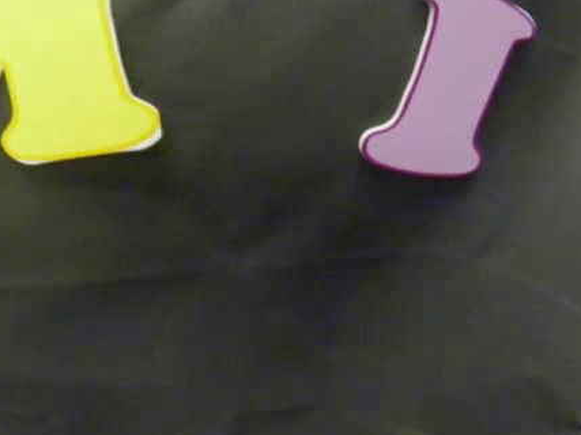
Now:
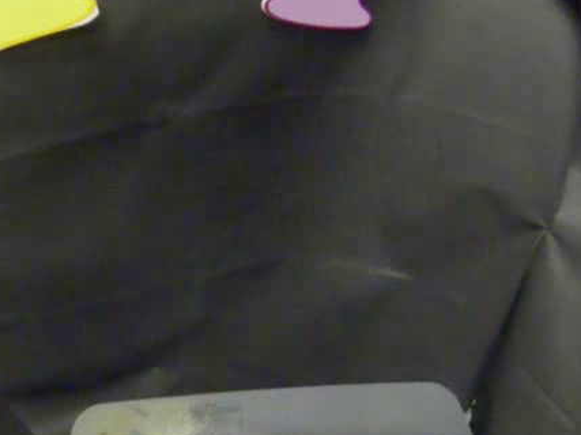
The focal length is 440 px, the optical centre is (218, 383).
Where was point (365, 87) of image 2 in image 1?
[449, 246]
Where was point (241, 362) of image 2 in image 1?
out of view
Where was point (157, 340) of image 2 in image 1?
out of view
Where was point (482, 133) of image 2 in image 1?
[557, 321]
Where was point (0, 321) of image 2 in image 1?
[27, 413]
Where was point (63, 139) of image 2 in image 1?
[108, 272]
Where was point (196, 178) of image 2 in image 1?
[245, 330]
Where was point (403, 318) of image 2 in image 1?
out of view
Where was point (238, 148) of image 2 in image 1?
[295, 306]
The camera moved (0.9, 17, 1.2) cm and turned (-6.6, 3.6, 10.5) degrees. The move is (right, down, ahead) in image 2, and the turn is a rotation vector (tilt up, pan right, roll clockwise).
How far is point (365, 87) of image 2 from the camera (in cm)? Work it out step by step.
Match in image 1: (449, 246)
Lens distortion: too large to triangulate
Estimated depth ≈ 40.4 cm
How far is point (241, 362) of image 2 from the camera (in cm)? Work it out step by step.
Match in image 1: out of view, so can't triangulate
Estimated depth ≈ 91.7 cm
